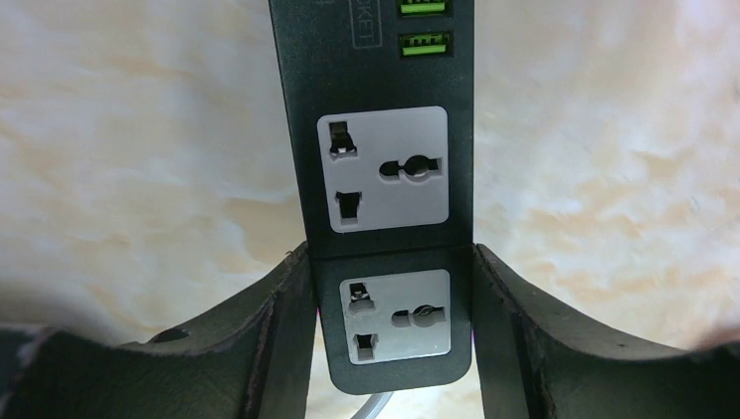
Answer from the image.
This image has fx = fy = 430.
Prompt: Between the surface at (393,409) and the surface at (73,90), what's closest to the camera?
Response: surface at (73,90)

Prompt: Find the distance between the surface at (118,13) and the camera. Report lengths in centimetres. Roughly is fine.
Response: 12

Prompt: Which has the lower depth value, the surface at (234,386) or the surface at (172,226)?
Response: surface at (234,386)

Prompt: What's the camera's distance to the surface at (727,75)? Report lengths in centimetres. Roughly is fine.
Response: 15

